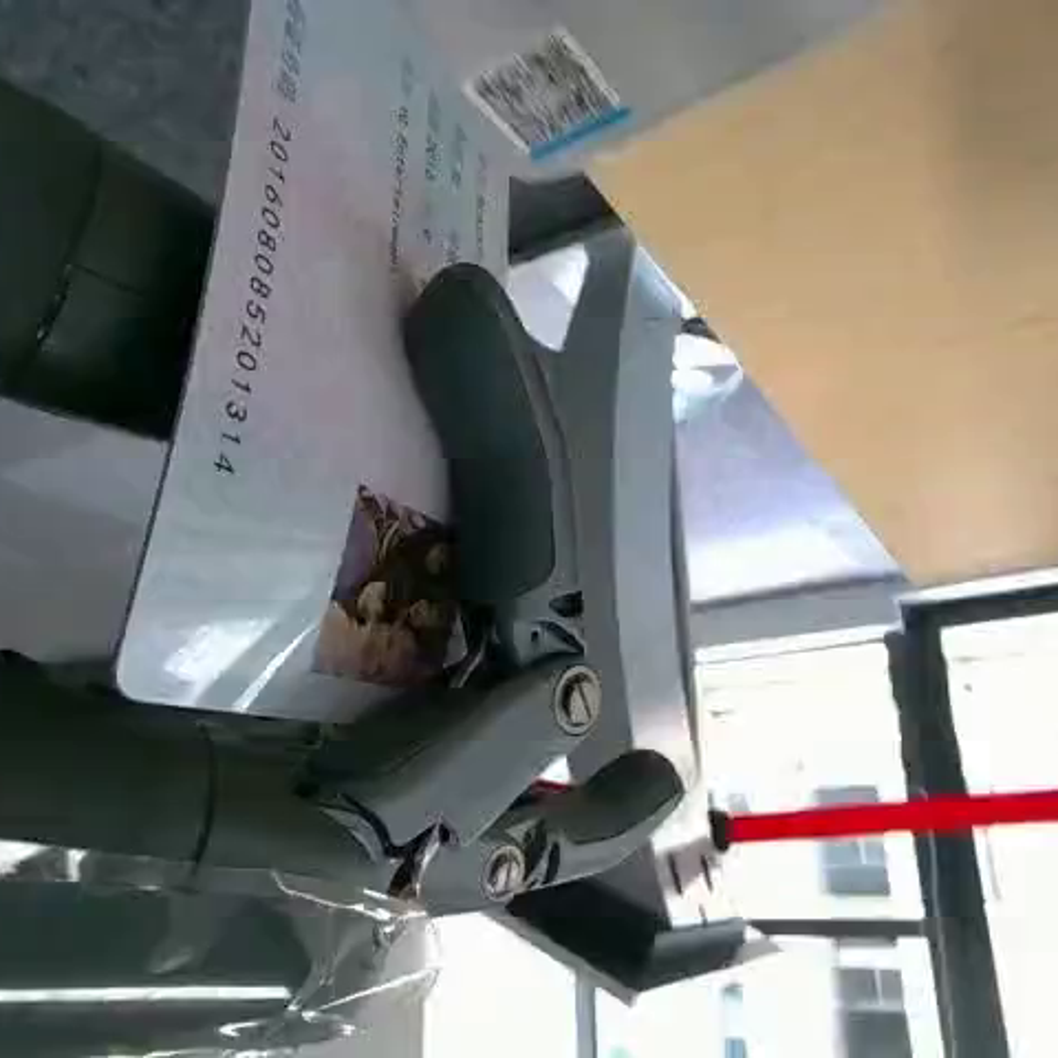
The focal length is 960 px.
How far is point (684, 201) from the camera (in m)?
0.247
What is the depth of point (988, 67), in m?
0.207
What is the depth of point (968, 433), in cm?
38.0
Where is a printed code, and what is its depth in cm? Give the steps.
Pixel: (543, 93)
Edges: (501, 124), (596, 69)
Size in pixels = √((596 - 501)² + (124 - 69)²) = 110 px
True size ≈ 2.0 cm
Depth = focal length · true size / size in pixels = 960 · 2.0 / 110 = 17.5 cm
